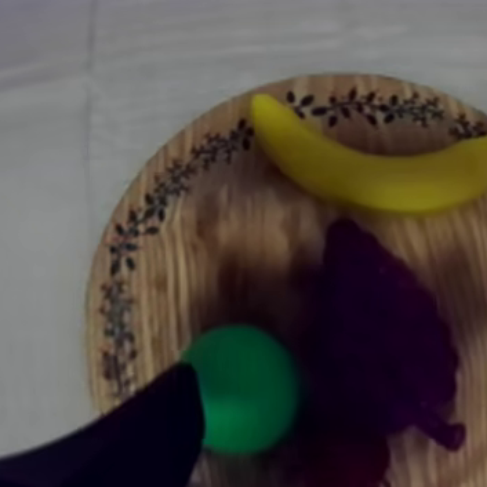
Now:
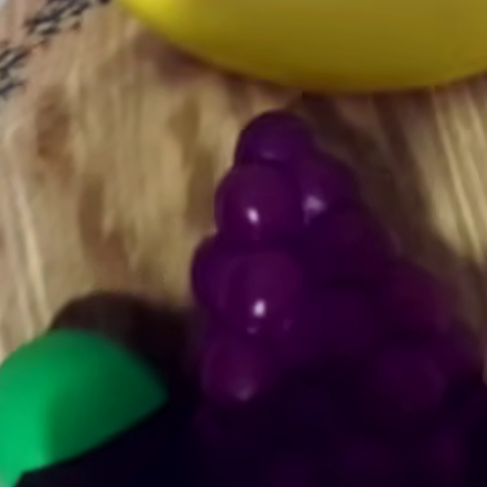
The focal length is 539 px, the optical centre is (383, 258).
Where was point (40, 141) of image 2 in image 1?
[198, 226]
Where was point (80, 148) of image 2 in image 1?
[223, 233]
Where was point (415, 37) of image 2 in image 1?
[422, 193]
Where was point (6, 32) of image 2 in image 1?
[178, 154]
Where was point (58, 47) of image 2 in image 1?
[215, 170]
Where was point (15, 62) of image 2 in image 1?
[184, 174]
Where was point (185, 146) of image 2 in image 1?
[290, 240]
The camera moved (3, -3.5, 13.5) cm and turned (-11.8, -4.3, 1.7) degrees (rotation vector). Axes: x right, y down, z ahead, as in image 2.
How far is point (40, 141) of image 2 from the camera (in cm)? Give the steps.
Same point in image 1: (198, 226)
Lens distortion: too large to triangulate
Depth: about 14.8 cm
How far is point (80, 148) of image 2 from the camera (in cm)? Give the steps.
Same point in image 1: (223, 233)
Lens distortion: too large to triangulate
Depth: about 15.0 cm
